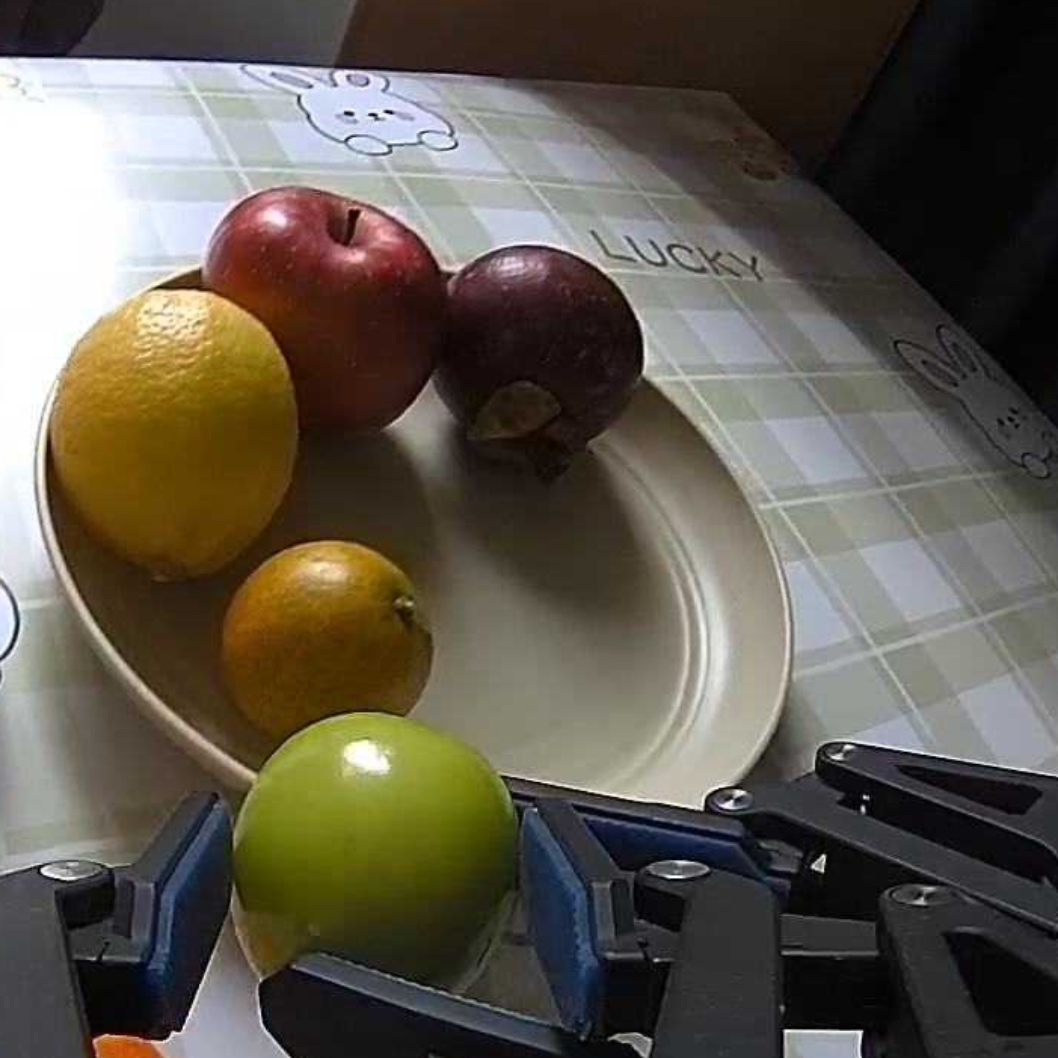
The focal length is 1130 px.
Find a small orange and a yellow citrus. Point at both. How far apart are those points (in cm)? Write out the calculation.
Small orange: pixel (323, 637), depth ≈ 21.3 cm
Yellow citrus: pixel (174, 435), depth ≈ 22.6 cm
Gap in the image plane ≈ 5.0 cm
Depth gap = 22.6 - 21.3 = 1.3 cm
Distance = sqrt(gap in the image plane^2 + depth gap^2) = sqrt(5.0^2 + 1.3^2) = 5.2 cm
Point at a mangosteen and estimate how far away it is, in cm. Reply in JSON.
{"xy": [545, 350], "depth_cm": 27.9}
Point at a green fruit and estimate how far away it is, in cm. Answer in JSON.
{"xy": [373, 847], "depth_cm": 13.1}
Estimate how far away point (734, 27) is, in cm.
59.6
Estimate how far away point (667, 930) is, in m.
0.10
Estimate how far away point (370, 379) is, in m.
0.27
